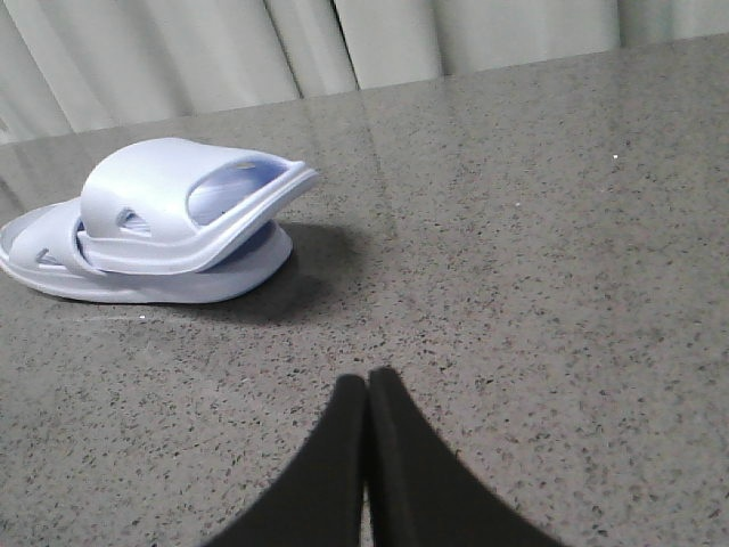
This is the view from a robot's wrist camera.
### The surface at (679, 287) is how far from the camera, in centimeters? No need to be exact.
I'd estimate 26 centimeters.

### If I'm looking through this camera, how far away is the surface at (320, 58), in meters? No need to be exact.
Its depth is about 0.62 meters.

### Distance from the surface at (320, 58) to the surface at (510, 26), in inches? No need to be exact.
~8 inches

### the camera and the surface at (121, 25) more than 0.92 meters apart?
no

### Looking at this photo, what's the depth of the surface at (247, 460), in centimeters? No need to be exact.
About 25 centimeters.

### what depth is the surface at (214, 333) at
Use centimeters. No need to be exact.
The surface at (214, 333) sits about 33 centimeters away.

